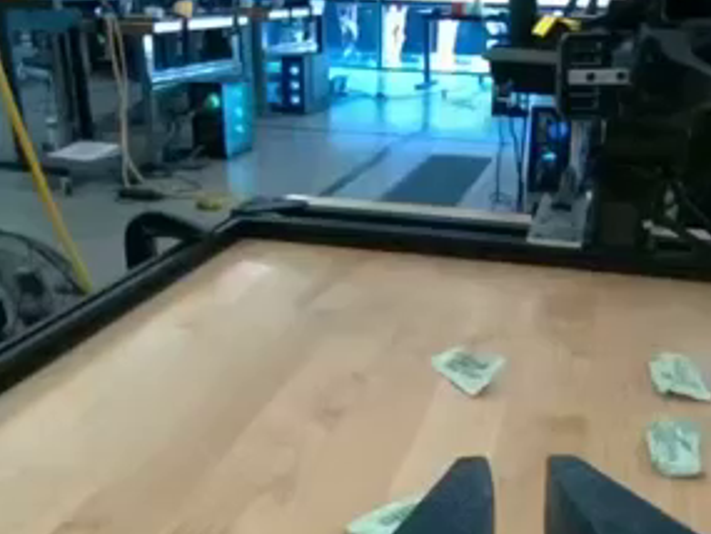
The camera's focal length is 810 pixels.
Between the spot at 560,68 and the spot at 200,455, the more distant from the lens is the spot at 560,68.
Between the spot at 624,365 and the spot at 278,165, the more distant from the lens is the spot at 278,165.
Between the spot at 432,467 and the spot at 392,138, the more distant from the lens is the spot at 392,138.
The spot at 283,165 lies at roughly 4.39 m from the camera.
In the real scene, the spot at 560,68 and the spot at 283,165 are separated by 3.89 m, point to point.
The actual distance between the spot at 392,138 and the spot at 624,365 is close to 4.40 m.
